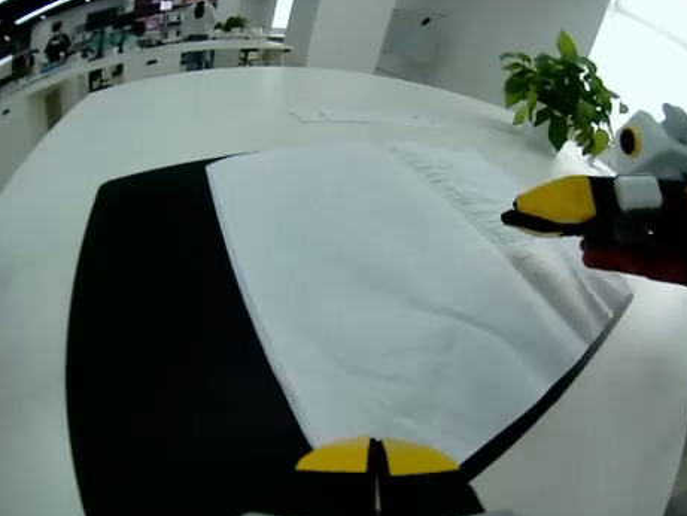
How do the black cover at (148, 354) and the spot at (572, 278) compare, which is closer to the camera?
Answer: The black cover at (148, 354) is in front.
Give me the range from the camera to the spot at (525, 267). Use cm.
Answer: It's 22.1 centimeters away.
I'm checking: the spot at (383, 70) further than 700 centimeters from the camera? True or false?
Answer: False.
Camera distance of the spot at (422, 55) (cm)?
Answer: About 271.7 centimeters from the camera.
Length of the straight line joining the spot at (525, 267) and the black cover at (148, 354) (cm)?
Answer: Just about 26.1 centimeters.
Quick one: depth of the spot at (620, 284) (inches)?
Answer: 9.1 inches or so.
